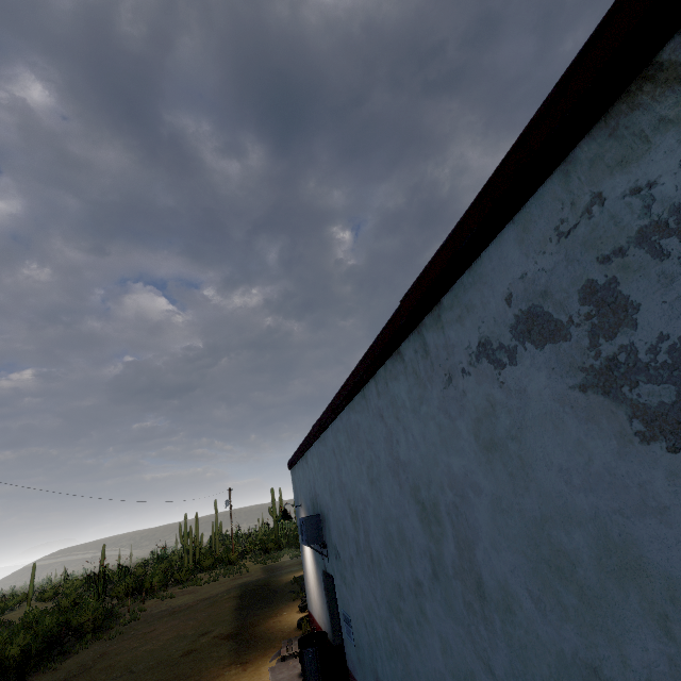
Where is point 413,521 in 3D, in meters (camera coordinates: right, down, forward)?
(0.73, 1.81, 3.40)

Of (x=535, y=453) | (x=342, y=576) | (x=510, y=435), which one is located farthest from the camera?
(x=342, y=576)

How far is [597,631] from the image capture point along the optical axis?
1.65 metres

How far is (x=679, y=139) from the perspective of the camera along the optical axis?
4.03 feet

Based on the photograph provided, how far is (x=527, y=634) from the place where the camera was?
2.08m

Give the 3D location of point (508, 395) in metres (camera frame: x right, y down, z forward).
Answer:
(1.03, 0.34, 2.09)

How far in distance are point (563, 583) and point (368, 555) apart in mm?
3483

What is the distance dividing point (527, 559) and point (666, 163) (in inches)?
83.3

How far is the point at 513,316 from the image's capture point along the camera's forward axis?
201 centimetres

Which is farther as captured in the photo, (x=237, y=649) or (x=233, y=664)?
(x=237, y=649)

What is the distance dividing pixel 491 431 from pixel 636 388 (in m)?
0.96

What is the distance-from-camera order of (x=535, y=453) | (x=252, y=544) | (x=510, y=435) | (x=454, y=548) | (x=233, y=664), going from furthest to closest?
(x=252, y=544), (x=233, y=664), (x=454, y=548), (x=510, y=435), (x=535, y=453)

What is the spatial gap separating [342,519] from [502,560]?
4203 mm

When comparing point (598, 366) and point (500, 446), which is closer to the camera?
point (598, 366)

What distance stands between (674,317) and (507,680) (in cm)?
256

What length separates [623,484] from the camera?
149cm

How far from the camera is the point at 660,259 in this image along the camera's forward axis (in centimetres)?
131

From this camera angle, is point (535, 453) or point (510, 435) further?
point (510, 435)

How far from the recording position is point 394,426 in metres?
3.67

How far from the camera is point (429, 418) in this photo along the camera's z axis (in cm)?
298

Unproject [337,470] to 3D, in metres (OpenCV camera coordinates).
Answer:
(-0.05, 2.29, 5.99)

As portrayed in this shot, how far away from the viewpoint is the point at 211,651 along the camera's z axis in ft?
35.7

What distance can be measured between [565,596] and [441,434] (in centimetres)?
122
